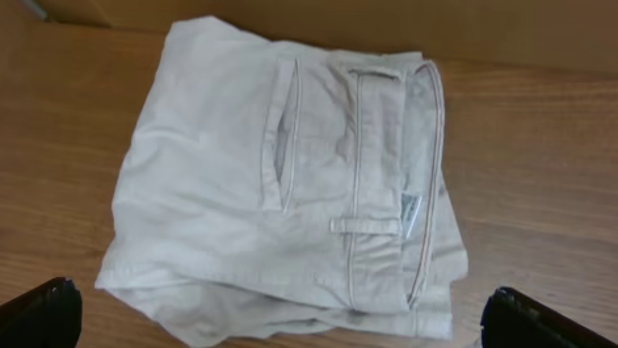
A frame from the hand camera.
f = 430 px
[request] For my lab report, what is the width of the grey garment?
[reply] Approx. 28.9 cm
